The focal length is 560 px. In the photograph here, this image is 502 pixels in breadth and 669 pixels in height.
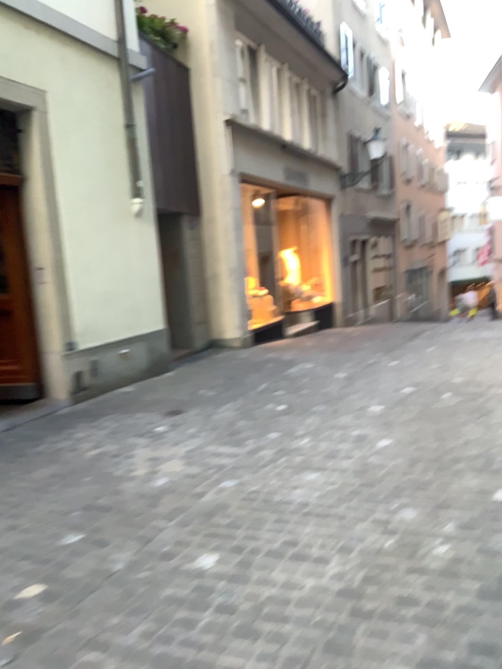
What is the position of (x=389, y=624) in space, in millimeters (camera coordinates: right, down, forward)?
(496, 1055, 1987)

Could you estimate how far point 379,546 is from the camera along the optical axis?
2.53 metres

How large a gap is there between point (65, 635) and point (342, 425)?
2.83 meters

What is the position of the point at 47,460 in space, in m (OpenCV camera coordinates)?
(-1.43, 0.94, 3.94)

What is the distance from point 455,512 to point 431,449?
987 millimetres

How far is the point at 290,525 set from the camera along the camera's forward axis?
9.23 feet

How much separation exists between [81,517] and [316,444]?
1.76 m

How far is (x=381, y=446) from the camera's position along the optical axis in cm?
391

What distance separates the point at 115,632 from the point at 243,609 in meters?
0.49

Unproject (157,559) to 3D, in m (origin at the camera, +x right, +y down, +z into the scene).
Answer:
(-0.43, 1.07, 2.58)

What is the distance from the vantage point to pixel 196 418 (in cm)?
496

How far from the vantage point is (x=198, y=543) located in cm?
270

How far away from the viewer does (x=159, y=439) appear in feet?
14.4

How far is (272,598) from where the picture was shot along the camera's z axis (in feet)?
7.23

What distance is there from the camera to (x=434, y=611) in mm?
2045

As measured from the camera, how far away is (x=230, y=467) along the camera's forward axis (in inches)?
146
